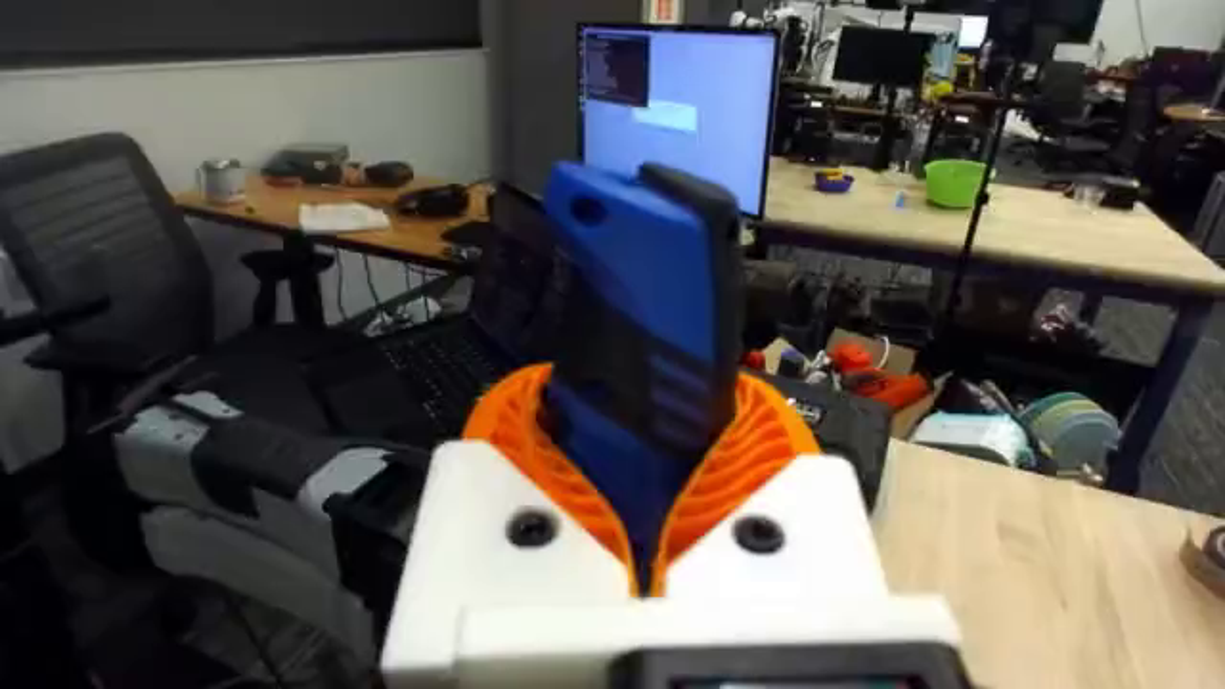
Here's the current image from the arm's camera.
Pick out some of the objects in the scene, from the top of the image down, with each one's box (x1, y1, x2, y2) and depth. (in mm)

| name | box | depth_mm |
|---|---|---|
| computer monitor | [959, 15, 990, 50] | 5059 |
| computer monitor | [578, 25, 779, 218] | 1461 |
| computer monitor | [833, 27, 934, 88] | 4846 |
| black office chair | [1030, 61, 1110, 170] | 5306 |
| black office chair | [1106, 78, 1158, 176] | 5077 |
| black office chair | [0, 134, 356, 431] | 1478 |
| green bowl | [924, 159, 986, 209] | 2285 |
| metal can | [197, 159, 245, 205] | 1800 |
| black laptop | [308, 184, 568, 450] | 946 |
| black headphones | [394, 184, 469, 218] | 1811 |
| white paper | [299, 203, 390, 233] | 1707 |
| orange power tool | [831, 343, 932, 411] | 1121 |

